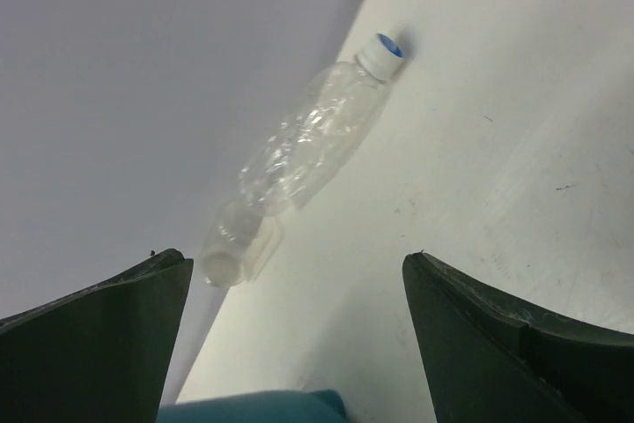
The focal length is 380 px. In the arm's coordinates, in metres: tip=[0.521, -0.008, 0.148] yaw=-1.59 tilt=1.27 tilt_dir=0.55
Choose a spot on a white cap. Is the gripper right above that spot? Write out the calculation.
White cap: at (379, 57)
Spot straight below the gripper: (509, 250)
Gap right in the picture ≈ -0.083 m
Gap up in the picture ≈ 0.144 m
Picture right, in the arm's axes = (cos(yaw), sin(yaw)) = (cos(-1.59), sin(-1.59)) = (-0.019, -1.000)
Picture up, in the arm's axes = (-sin(yaw), cos(yaw)) = (1.000, -0.019)
Move = gap right * picture right + gap up * picture up = -0.083 * (-0.019, -1.000) + 0.144 * (1.000, -0.019) = (0.146, 0.080) m
Target = tip + move = (0.521, -0.008) + (0.146, 0.080) = (0.667, 0.072) m
Length of the move = sqrt(0.146^2 + 0.080^2) = 0.166 m
Lined up (within 0.02 m)? 0.166 >= 0.02, so no
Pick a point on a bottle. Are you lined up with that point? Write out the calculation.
Bottle: at (326, 127)
Spot straight below the gripper: (509, 250)
Gap right in the picture ≈ -0.173 m
Gap up in the picture ≈ 0.114 m
Picture right, in the arm's axes = (cos(yaw), sin(yaw)) = (cos(-1.59), sin(-1.59)) = (-0.019, -1.000)
Picture up, in the arm's axes = (-sin(yaw), cos(yaw)) = (1.000, -0.019)
Move = gap right * picture right + gap up * picture up = -0.173 * (-0.019, -1.000) + 0.114 * (1.000, -0.019) = (0.117, 0.171) m
Target = tip + move = (0.521, -0.008) + (0.117, 0.171) = (0.638, 0.163) m
Length of the move = sqrt(0.117^2 + 0.171^2) = 0.207 m
Lined up (within 0.02 m)? 0.207 >= 0.02, so no
